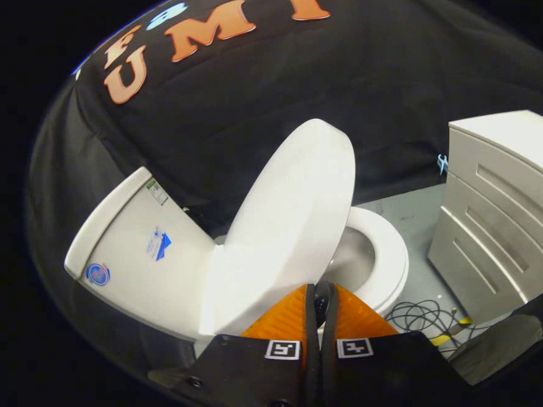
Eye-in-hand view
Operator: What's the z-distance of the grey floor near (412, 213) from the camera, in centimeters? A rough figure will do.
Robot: 73 cm
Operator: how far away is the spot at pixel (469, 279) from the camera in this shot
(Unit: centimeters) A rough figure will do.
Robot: 30 cm
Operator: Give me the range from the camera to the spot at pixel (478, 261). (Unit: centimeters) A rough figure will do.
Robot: 26 cm
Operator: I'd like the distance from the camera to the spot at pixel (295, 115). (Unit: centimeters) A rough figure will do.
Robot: 79 cm
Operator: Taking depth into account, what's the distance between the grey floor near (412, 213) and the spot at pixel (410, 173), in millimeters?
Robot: 344 mm
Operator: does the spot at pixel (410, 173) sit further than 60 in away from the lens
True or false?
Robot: false
